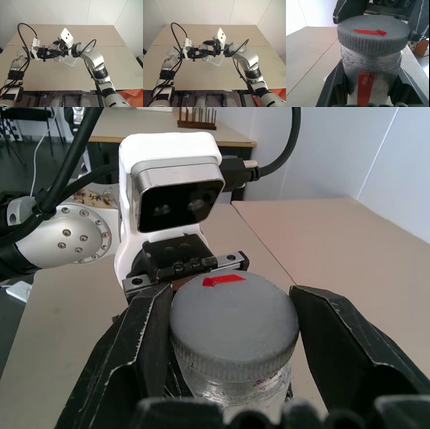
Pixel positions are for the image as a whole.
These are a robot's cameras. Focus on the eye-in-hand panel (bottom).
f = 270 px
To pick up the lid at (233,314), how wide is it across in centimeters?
4.3
